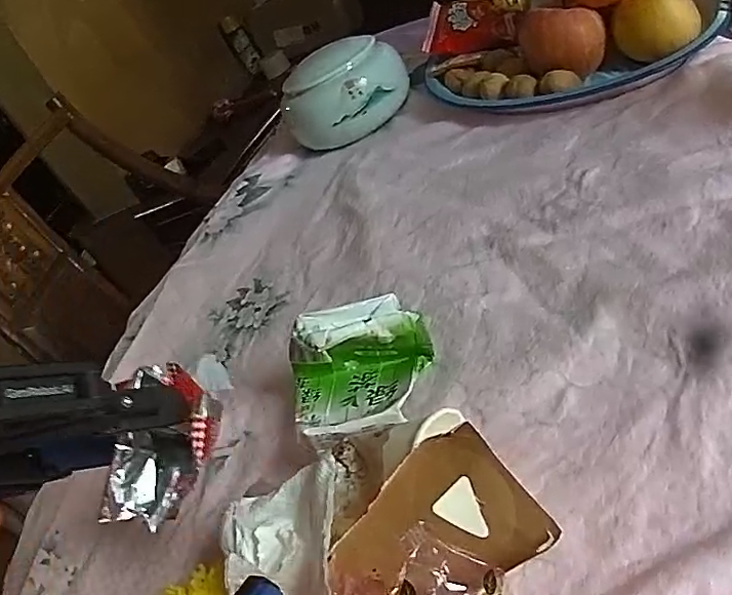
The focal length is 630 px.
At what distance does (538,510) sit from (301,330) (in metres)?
0.181

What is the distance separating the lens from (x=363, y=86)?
61.3 cm

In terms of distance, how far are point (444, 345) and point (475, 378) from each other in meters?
0.039

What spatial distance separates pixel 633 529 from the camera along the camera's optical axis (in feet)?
0.790

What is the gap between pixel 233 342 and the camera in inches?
19.70

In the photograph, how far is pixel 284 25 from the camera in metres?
2.321

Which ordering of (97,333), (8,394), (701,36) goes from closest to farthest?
1. (8,394)
2. (701,36)
3. (97,333)

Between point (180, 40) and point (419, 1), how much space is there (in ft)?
3.016

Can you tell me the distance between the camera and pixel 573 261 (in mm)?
371

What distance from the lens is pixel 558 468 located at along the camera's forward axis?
28.2cm

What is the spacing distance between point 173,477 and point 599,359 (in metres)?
0.220

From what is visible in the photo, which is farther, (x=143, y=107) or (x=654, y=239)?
(x=143, y=107)

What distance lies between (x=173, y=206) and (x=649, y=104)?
1756mm

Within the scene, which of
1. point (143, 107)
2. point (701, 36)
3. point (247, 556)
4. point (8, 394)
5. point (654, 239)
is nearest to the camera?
point (8, 394)

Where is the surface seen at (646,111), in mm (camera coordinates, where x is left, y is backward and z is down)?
(-208, -446, -153)

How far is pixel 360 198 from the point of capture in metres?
0.548

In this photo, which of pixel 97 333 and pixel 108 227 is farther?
pixel 108 227

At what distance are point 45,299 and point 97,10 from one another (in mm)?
1444

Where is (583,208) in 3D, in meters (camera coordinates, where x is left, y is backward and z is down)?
(-0.141, -0.400, -0.061)

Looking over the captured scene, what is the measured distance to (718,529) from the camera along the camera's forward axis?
0.218m

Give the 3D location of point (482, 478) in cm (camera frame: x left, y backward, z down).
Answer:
(-4.2, -22.2, 6.6)

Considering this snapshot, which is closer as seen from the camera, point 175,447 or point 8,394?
point 8,394

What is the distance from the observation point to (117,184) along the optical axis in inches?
81.81
